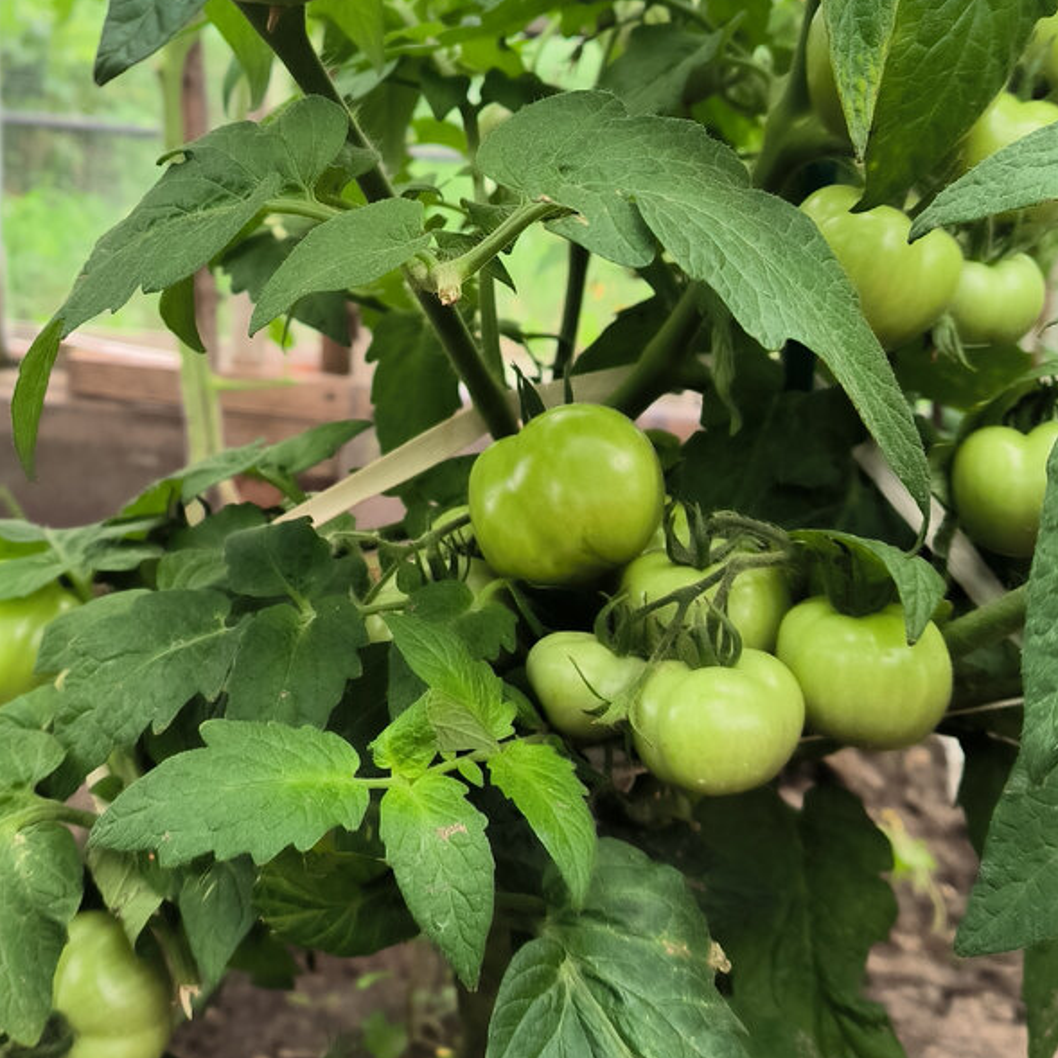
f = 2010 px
[request] camera to the cluster of tomatoes seen at (685, 618) distance pls
A. 0.92 metres
B. 0.42 metres
C. 0.62 metres
D. 0.28 metres
[reply] C
[request] camera to the surface at (739, 687) distance pls
A. 0.24 metres
B. 0.60 metres
C. 0.15 metres
D. 0.38 metres
[reply] B
[request] camera to the surface at (1012, 475) distance pls
A. 0.65 metres
B. 1.15 metres
[reply] A
[request] camera to the surface at (193, 622) distance pls
A. 0.69 metres
B. 1.46 metres
[reply] A
[request] camera to the surface at (270, 167) distance pls
A. 0.61 metres
B. 0.29 metres
[reply] A
